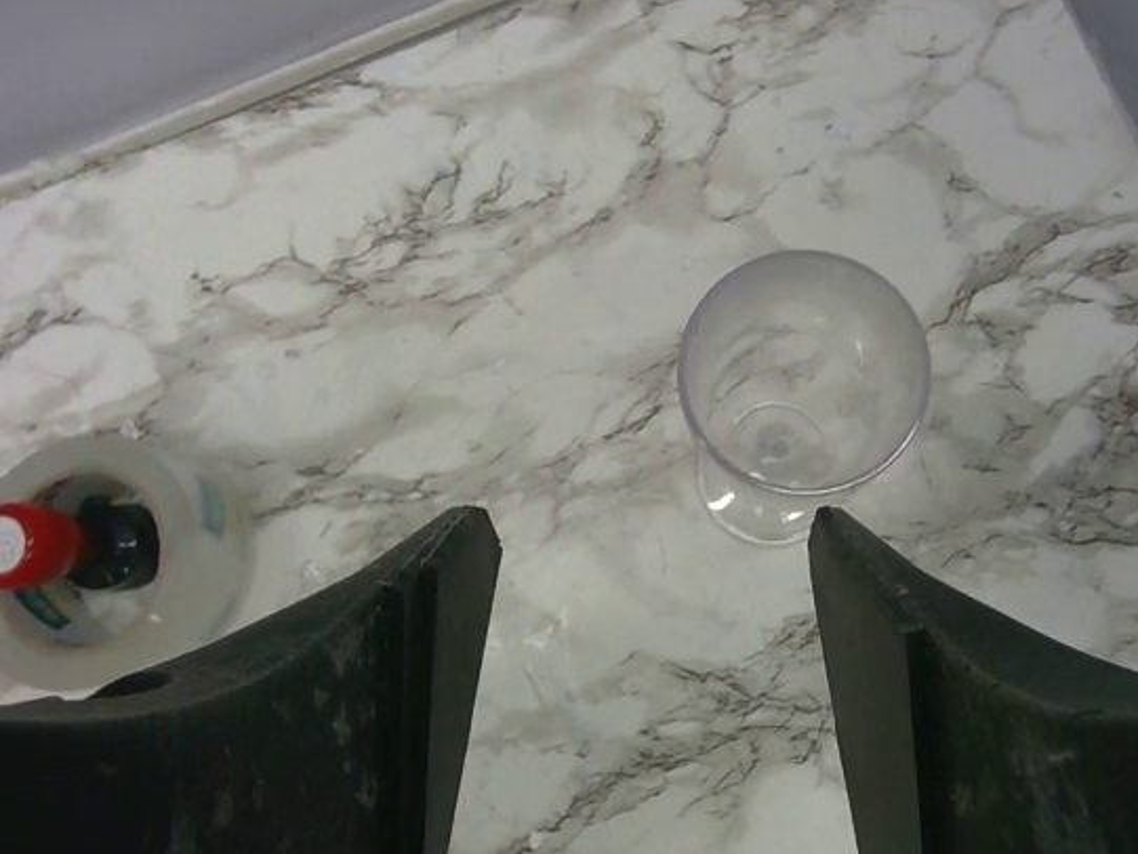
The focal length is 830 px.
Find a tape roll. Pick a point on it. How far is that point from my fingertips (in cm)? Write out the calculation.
Where the fingertips would meet: pixel (647, 530), depth ≈ 14.9 cm
Tape roll: pixel (97, 554), depth ≈ 36.2 cm
Forward = object depth − fingertip depth = 36.2 − 14.9 = 21.3 cm
Right of the fingertips ≈ -25.3 cm
Down from the fingertips ≈ 3.9 cm
Distance = √(forward² + right² + down²) = √(21.3² + (-25.3)² + 3.9²) = 33.3 cm
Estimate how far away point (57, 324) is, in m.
0.421
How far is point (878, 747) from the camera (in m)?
0.095
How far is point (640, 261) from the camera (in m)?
0.402
